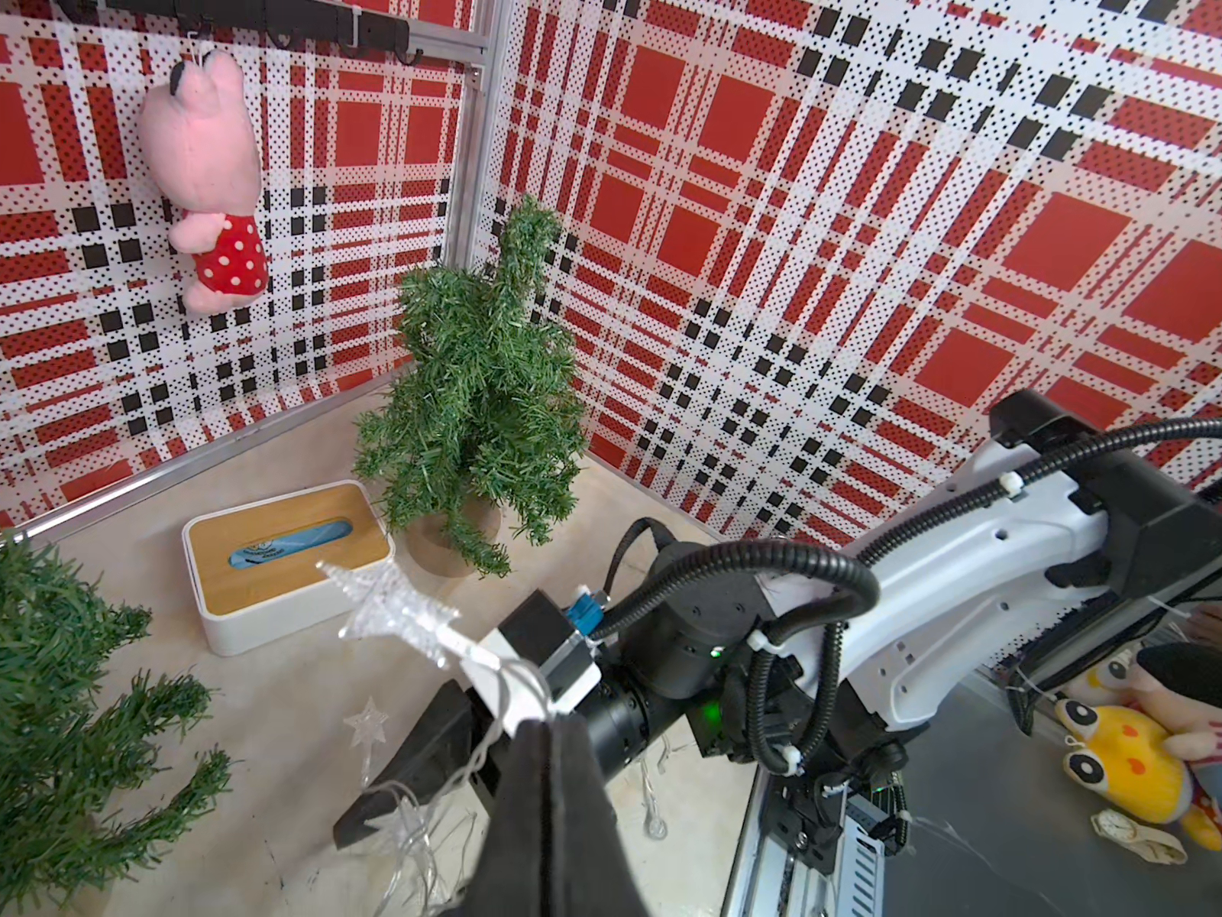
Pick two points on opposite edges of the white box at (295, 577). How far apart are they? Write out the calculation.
Physical span ≈ 13.5 cm
Edge pixels: (275, 496), (308, 627)
Apparent span = √((308 − 275)² + (627 − 496)²) = 135 px
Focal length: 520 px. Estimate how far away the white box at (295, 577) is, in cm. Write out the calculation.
Distance from the camera = focal length × physical span / apparent span = 520 × 13.5 / 135 = 52.0 cm
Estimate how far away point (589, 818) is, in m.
0.07
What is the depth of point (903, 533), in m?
0.32
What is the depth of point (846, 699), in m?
0.47
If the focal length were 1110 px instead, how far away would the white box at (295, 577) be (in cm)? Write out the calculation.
Distance from the camera = focal length × physical span / apparent span = 1110 × 13.5 / 135 = 111.0 cm
